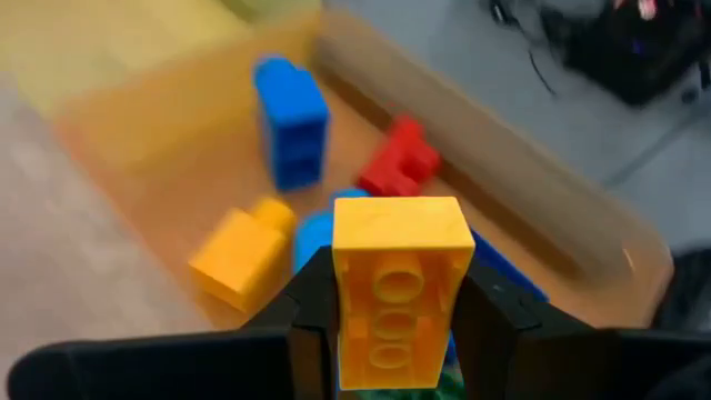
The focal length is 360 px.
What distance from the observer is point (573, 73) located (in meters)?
1.876

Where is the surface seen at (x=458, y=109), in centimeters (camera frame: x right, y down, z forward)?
(6.4, -5.8, 22.7)

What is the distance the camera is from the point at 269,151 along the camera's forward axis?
217mm

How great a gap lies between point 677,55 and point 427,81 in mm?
2058

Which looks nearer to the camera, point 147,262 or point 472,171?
point 147,262

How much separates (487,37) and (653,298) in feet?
6.884

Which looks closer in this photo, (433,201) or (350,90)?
(433,201)

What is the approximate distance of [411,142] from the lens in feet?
0.777

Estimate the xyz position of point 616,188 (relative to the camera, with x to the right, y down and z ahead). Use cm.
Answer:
(107.5, -5.5, 147.7)

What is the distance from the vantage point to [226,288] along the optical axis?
172mm

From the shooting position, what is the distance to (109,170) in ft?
0.673

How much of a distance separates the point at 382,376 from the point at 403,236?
0.052 m

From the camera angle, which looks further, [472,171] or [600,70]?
[600,70]

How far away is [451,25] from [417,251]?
2186mm

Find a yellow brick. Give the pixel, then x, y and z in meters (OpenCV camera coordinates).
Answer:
(397, 282), at (0.010, 0.020, 0.090)

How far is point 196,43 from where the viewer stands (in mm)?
297

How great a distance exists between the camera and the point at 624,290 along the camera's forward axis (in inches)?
7.23

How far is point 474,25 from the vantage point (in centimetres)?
200.1
